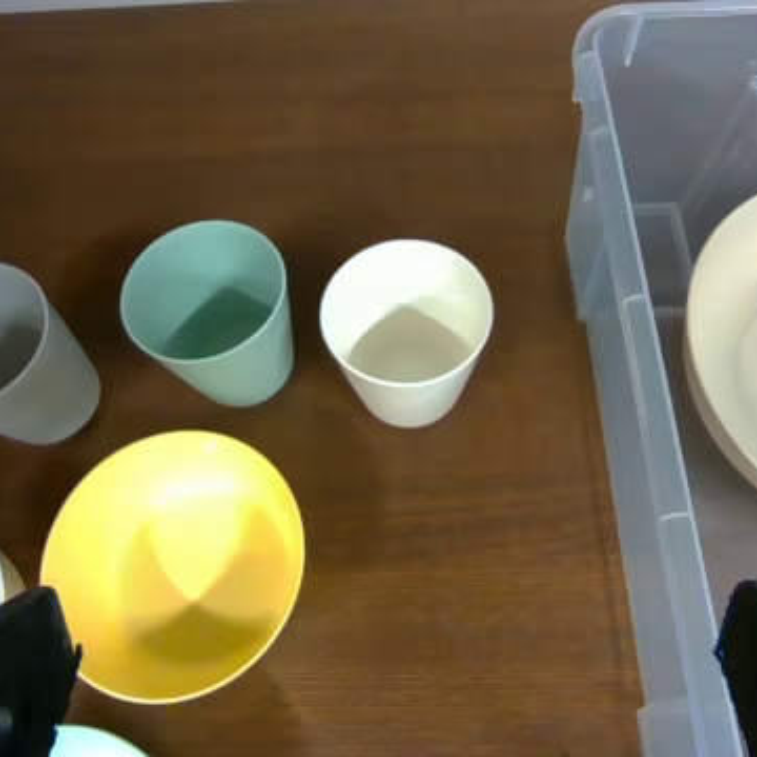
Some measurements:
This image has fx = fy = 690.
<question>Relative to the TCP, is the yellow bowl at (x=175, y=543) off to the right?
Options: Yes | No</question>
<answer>No</answer>
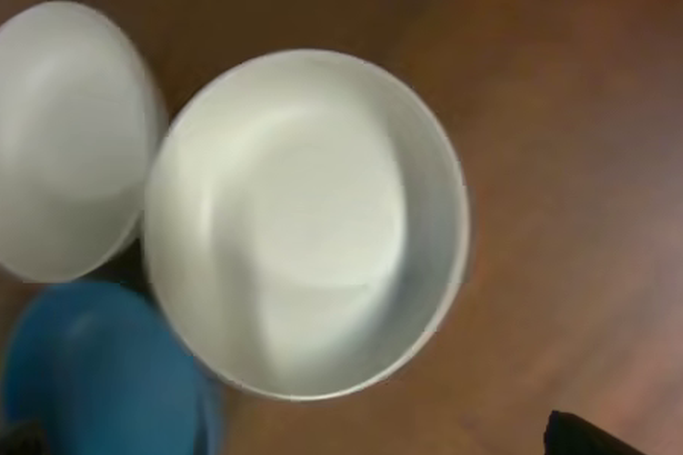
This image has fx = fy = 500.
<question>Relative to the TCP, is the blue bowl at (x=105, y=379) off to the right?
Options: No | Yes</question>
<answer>No</answer>
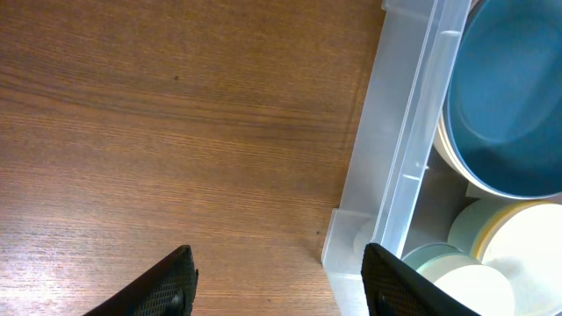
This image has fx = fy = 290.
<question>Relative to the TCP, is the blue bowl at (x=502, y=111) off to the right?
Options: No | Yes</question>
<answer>Yes</answer>
